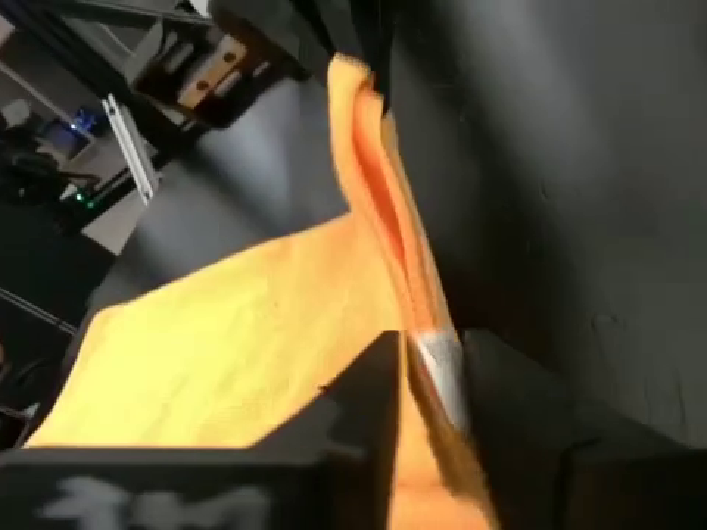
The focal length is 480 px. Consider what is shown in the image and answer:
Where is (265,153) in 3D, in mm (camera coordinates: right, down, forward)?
(-81, -104, 450)

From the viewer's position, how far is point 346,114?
146mm

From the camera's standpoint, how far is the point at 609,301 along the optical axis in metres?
0.15

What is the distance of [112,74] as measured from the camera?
60.5 cm

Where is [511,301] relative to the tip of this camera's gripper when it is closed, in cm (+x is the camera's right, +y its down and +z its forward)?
(4.2, -0.5, 6.7)

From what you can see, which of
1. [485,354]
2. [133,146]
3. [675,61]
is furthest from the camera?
[133,146]

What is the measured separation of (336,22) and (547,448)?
0.17 metres

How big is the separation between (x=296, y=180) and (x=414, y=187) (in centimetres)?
13.2

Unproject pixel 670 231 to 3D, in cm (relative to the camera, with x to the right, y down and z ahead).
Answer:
(10.6, -1.1, 15.1)

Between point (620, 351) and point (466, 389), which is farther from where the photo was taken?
point (620, 351)

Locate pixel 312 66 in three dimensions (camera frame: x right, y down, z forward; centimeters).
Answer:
(-1.5, -7.7, 18.5)

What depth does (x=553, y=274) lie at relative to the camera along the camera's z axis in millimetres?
171

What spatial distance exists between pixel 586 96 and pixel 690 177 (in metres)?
0.08

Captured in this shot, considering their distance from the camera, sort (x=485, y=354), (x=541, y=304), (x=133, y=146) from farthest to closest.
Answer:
(x=133, y=146), (x=541, y=304), (x=485, y=354)

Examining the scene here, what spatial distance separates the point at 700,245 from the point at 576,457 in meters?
0.12

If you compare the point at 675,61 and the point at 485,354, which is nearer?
the point at 485,354

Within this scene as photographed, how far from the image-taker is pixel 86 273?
2.56 meters

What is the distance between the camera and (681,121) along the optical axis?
0.17 meters

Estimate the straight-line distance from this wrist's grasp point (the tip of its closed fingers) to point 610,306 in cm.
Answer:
7.7

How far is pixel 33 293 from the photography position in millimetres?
2312

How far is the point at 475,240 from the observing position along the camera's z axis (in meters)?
0.21

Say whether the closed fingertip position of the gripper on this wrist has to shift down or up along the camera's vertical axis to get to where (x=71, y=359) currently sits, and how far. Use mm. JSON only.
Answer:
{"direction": "down", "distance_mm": 64}

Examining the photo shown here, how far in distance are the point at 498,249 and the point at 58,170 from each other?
0.77m

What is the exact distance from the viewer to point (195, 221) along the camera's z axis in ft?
1.49

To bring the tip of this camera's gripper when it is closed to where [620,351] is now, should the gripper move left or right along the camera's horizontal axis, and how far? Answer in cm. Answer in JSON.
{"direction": "right", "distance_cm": 6.3}

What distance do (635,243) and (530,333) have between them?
47 millimetres

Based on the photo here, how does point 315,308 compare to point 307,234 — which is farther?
point 307,234
